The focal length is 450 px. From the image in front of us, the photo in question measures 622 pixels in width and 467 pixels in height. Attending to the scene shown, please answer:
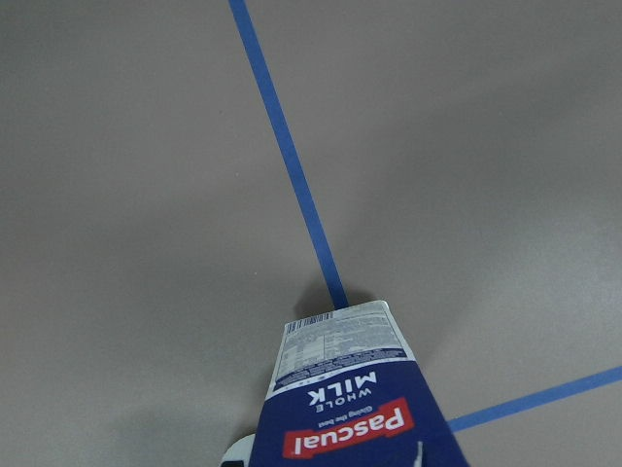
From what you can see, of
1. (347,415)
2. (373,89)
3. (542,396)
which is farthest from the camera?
(542,396)

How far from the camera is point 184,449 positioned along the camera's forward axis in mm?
338

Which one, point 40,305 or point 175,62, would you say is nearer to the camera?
point 175,62

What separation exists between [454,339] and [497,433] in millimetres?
78

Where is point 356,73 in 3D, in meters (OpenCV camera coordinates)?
(0.029, -0.107, 0.298)

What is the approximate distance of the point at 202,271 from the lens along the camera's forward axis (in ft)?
1.049

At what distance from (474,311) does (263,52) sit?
227mm

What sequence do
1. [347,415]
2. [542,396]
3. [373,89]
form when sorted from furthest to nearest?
[542,396]
[373,89]
[347,415]

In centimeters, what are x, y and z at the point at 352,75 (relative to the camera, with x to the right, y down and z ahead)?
(2.7, -10.6, 29.8)

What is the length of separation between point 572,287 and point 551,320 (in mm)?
27

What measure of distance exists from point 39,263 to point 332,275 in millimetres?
211

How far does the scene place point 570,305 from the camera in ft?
1.016

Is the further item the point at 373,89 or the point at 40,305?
the point at 40,305

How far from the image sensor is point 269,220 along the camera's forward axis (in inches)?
12.32

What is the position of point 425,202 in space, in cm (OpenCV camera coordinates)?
(7.7, -2.3, 30.6)

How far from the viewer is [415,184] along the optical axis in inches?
11.99

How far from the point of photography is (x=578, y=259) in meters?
0.305

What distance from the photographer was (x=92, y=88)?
30.8 cm

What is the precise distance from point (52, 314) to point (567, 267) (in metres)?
0.365

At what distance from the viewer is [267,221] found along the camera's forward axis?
31.3 cm

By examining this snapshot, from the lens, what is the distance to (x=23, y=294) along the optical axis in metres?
0.329

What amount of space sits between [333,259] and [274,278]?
44mm

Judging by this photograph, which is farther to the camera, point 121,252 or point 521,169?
point 121,252
